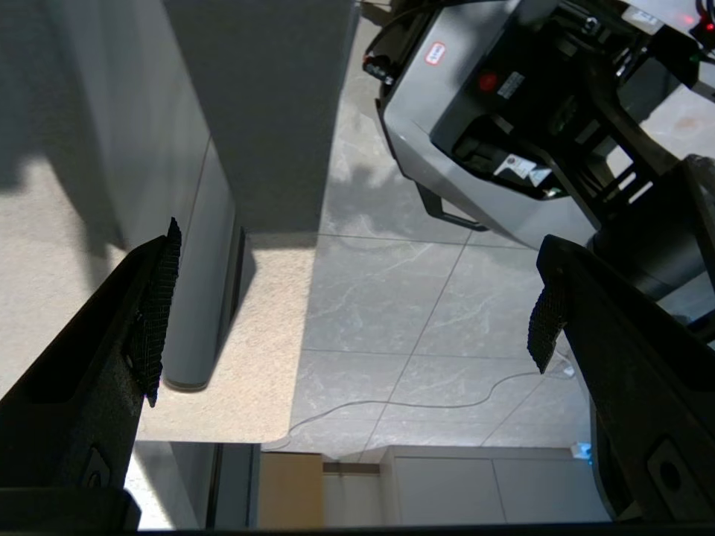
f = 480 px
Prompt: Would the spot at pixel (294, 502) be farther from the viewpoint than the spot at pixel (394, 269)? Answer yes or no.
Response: Yes

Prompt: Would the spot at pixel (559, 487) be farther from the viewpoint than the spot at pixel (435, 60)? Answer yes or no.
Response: Yes

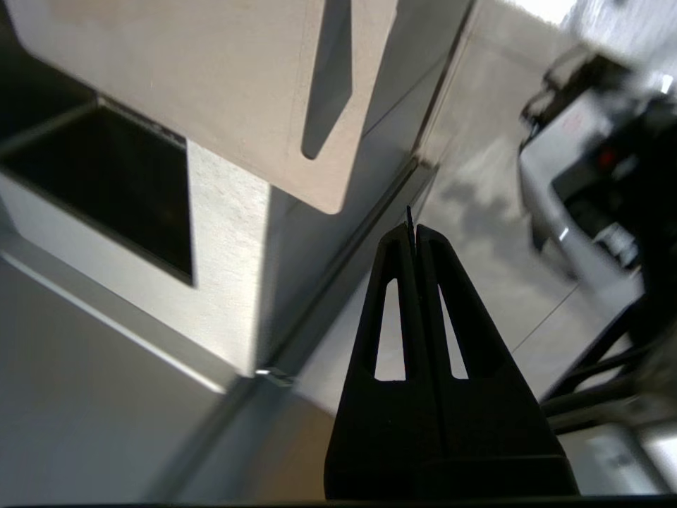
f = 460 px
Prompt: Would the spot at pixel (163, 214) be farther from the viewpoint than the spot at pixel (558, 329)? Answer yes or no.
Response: No

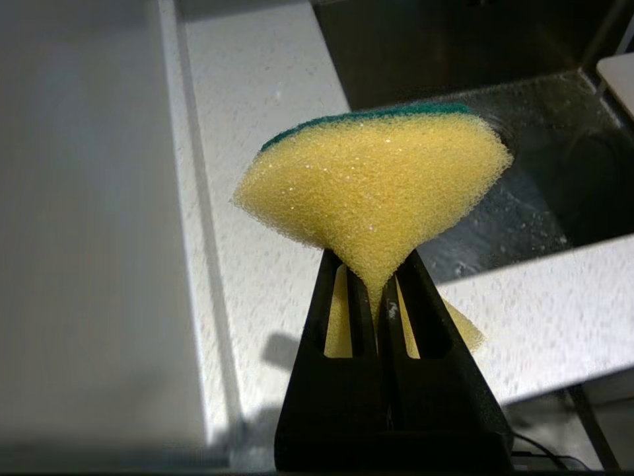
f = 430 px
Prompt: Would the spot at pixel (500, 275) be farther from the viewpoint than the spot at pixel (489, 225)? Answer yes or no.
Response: No

